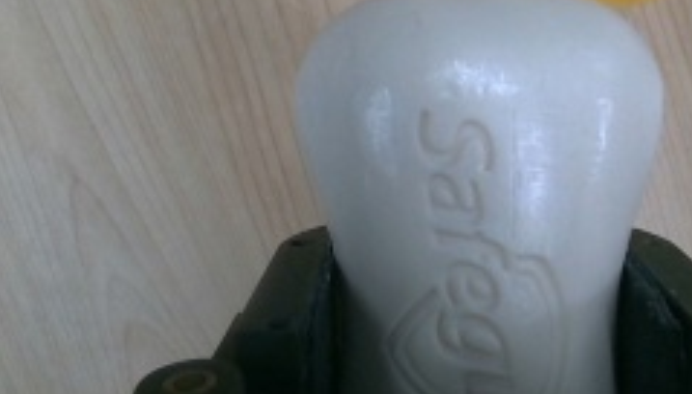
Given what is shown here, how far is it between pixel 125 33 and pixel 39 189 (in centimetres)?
5.3

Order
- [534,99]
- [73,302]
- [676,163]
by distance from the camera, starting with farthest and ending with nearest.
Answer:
1. [73,302]
2. [676,163]
3. [534,99]

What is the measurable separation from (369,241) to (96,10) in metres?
0.144

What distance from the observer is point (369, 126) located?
0.263ft

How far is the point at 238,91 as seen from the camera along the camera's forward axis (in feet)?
0.624

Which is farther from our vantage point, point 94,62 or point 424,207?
point 94,62

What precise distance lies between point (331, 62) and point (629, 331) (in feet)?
0.178

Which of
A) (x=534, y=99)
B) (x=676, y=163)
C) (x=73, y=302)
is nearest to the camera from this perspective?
(x=534, y=99)

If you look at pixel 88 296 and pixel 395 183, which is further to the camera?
pixel 88 296

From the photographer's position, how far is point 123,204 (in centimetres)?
19.6

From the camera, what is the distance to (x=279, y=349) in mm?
72

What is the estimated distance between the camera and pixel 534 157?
3.00 inches

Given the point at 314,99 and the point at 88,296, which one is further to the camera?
the point at 88,296

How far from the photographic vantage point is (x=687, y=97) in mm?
178

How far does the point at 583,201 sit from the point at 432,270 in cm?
2.1

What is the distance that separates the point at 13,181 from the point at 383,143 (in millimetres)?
157

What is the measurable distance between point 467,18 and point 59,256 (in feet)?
0.529

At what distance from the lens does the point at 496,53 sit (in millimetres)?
77

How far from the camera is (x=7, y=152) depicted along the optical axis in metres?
0.198

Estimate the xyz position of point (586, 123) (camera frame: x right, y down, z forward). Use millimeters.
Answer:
(30, -9, 77)

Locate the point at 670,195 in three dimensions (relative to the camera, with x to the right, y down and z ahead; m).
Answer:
(0.098, -0.001, 0.180)

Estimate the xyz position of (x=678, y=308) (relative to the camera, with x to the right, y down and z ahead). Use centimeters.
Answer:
(4.0, 1.3, 7.1)

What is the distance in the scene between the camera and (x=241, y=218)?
193mm
